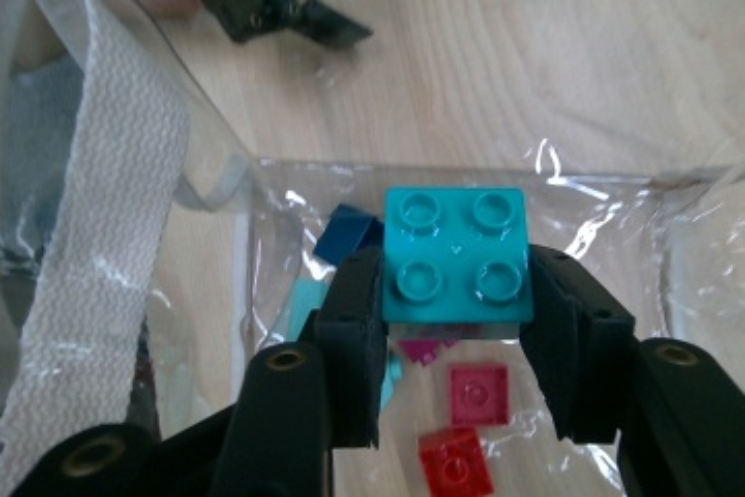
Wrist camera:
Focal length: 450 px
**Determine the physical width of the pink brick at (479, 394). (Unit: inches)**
1.2 in

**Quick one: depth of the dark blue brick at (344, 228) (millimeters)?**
227 mm

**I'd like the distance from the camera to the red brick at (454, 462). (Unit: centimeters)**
22.5 cm

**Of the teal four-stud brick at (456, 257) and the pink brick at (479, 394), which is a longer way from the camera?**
the pink brick

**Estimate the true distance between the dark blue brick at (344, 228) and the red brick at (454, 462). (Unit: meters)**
0.130 m

